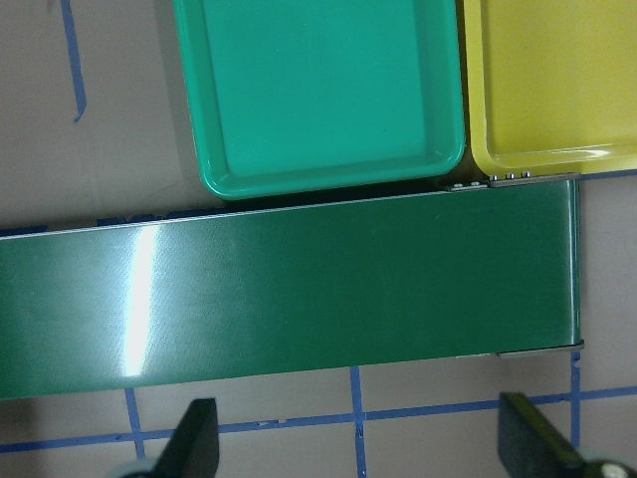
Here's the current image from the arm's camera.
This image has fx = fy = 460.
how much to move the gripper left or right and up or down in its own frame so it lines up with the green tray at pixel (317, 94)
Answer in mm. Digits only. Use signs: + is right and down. [-16, -166]
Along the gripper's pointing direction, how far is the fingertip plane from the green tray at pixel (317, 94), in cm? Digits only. 31
